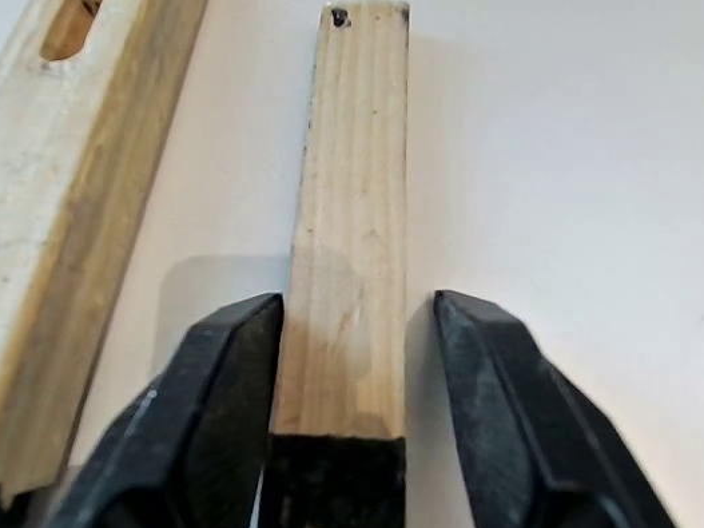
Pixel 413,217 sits 11.5cm from the camera.
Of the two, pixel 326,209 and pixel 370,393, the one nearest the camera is pixel 370,393.
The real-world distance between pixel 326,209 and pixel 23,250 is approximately 6.4cm.
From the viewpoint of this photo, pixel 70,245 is 9.2cm away.
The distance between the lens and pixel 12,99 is 10.6cm.
